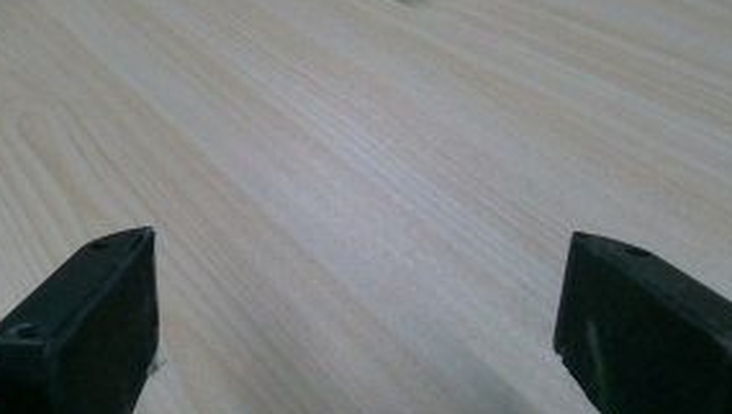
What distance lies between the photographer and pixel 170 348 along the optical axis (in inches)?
5.31

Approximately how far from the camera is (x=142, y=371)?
84 millimetres

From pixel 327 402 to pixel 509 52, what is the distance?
0.122m

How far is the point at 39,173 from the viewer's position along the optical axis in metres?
0.172

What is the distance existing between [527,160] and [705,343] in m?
0.094

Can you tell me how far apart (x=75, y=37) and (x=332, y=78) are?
0.111 metres

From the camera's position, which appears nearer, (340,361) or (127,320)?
(127,320)

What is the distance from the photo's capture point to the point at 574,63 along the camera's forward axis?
0.178 m

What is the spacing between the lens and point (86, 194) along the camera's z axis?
0.543 feet

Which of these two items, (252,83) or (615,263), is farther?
(252,83)

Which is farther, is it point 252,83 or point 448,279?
point 252,83

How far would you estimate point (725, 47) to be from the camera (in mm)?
176

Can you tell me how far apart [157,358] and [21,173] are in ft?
0.287

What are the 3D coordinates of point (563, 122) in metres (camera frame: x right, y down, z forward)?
(0.055, -0.024, 0.166)

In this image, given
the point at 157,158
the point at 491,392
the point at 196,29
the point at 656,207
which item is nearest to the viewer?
the point at 491,392

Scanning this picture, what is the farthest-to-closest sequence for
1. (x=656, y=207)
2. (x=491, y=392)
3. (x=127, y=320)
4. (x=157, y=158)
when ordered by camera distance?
(x=157, y=158), (x=656, y=207), (x=491, y=392), (x=127, y=320)

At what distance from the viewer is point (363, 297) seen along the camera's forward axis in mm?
139

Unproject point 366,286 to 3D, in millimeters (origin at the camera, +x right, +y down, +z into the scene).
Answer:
(0, 20, 141)

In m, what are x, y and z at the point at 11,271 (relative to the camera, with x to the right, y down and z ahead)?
(-0.103, 0.019, 0.151)

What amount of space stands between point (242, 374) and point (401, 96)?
97 mm

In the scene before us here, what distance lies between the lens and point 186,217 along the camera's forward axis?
6.20 inches

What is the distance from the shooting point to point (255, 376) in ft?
0.424

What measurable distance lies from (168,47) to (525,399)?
16.8 centimetres
